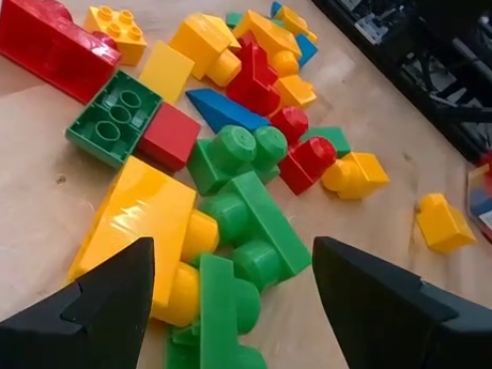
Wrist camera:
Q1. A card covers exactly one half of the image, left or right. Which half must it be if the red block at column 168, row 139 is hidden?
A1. Left

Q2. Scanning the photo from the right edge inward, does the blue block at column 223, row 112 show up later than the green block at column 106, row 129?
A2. No

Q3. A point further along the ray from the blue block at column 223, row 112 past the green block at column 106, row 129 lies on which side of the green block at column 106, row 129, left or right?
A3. Left

